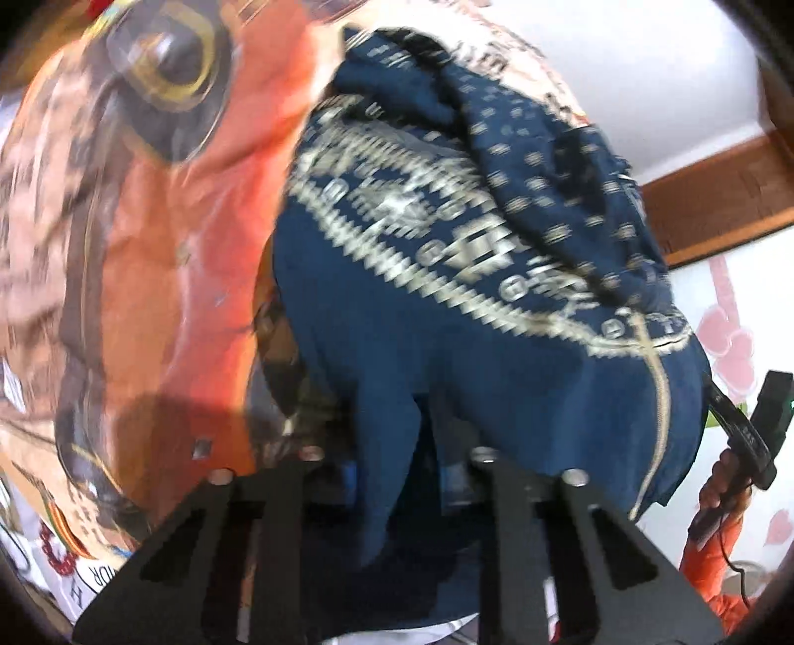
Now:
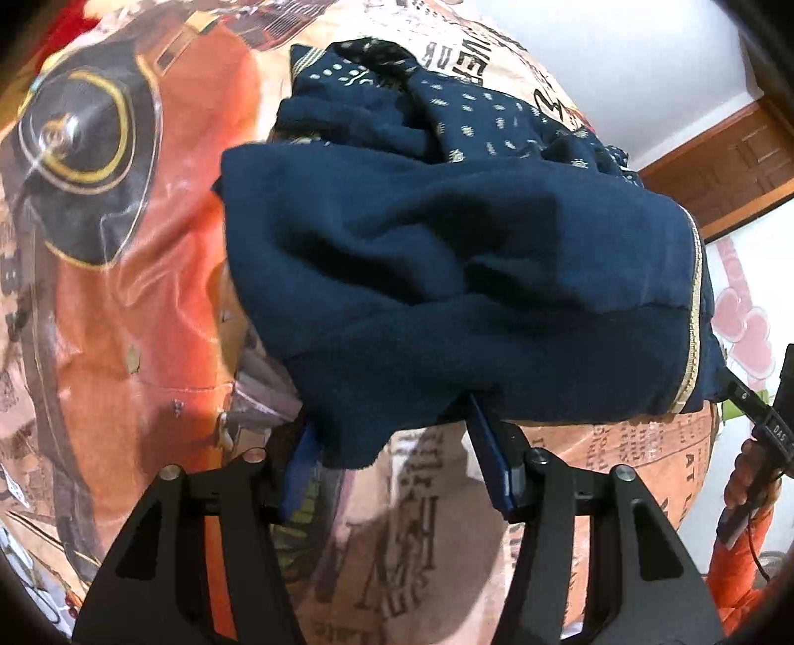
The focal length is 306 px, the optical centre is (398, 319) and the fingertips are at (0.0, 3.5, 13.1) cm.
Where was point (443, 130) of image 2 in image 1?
[467, 110]
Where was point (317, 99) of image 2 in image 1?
[367, 71]
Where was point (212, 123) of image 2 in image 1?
[277, 74]
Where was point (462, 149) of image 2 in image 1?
[481, 125]
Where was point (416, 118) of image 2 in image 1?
[445, 99]
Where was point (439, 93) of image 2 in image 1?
[466, 84]
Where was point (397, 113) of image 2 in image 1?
[430, 92]
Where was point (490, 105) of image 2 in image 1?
[507, 100]
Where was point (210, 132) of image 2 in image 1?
[275, 80]
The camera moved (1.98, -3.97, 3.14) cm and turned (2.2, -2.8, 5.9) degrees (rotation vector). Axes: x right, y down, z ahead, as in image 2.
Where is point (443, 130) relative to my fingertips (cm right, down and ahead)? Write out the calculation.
Same point in image 1: (467, 110)
Lens distortion: too large to triangulate
Depth ≈ 15.6 cm
Right of the camera ≈ 2.7 cm
Down from the camera ≈ -11.3 cm
From the fingertips = (right, down, depth) - fingertips = (2.7, -11.3, 15.6) - (0.0, 3.5, 13.1) = (2.7, -14.8, 2.5) cm
Between the fingers? no
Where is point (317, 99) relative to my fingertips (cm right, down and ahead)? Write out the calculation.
Same point in image 1: (367, 71)
Lens distortion: large, but it has little effect on this depth
Corrected for the turn = (367, 71) rotated by (-2.2, 2.8, -5.9) degrees = (359, 95)
Disparity in x = 359 - 317 = 42 px
Pixels from centre = 359 - 398 = -39 px
Depth = (focal length * move right - pixels from centre * move ahead) / disparity = (306 * 1.98 - (-39) * 3.14) / 42 = (605.88 - (-122.46)) / 42 = 728.34 / 42 = 17.3 cm
Right of the camera ≈ -5.8 cm
Down from the camera ≈ -15.9 cm
From the fingertips = (right, down, depth) - fingertips = (-5.8, -15.9, 17.3) - (0.0, 3.5, 13.1) = (-5.8, -19.4, 4.2) cm
Between the fingers? no
